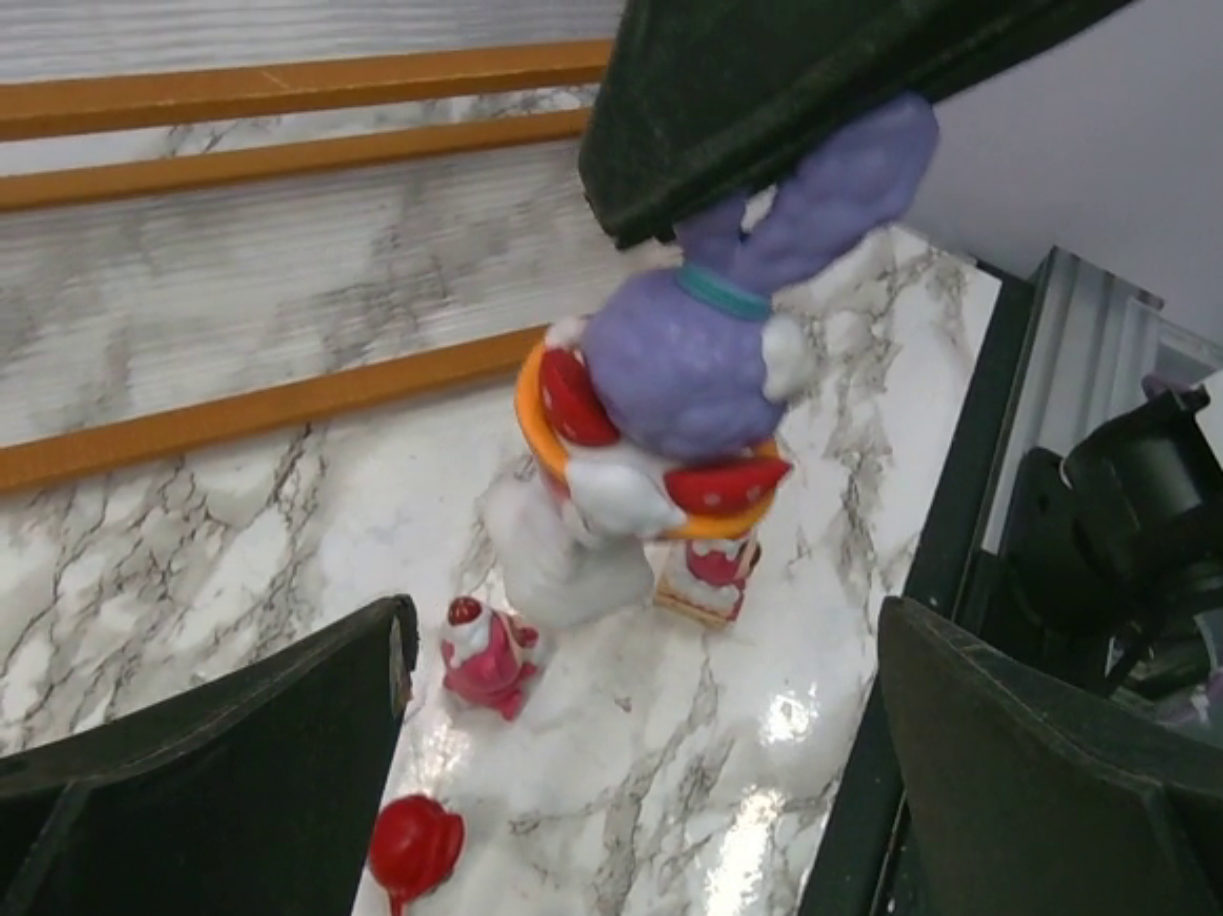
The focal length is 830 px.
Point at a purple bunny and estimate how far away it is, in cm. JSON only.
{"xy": [689, 356], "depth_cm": 12.6}
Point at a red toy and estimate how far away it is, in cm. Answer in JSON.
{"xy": [417, 837], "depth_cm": 29.4}
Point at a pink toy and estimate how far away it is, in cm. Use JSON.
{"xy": [489, 647], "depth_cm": 32.6}
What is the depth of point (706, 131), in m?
0.103
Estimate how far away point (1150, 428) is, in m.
0.357
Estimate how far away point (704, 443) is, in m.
0.135
